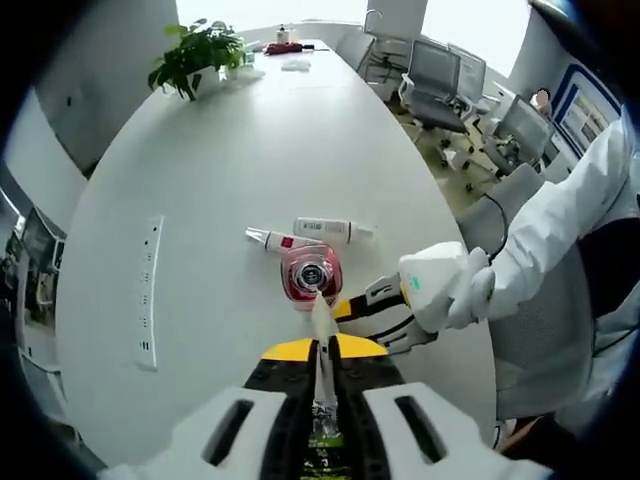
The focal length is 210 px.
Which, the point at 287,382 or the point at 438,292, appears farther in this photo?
the point at 438,292

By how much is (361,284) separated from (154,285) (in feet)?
1.16

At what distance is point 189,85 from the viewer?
473 millimetres

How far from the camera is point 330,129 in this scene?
1.487 feet

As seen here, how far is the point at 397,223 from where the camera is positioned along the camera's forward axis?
34.4 cm

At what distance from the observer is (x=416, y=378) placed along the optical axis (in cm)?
23.4

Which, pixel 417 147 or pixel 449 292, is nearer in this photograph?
pixel 449 292

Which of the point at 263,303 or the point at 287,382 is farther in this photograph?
the point at 263,303

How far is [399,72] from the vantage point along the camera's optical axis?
1.49 m

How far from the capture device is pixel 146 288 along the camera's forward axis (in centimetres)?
27.3

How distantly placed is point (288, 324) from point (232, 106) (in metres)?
0.64

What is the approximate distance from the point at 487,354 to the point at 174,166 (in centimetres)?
77.1

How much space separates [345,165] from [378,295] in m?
0.27

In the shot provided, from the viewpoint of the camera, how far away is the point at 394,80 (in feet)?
5.15

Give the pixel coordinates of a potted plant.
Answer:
(192, 58)

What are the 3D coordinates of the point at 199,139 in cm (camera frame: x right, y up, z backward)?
(-33.2, 26.8, -44.5)

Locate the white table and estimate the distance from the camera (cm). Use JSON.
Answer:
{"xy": [240, 169], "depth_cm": 39.0}

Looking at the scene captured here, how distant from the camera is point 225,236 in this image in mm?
324

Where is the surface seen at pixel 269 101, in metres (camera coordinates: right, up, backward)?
(-0.164, 0.418, -0.524)
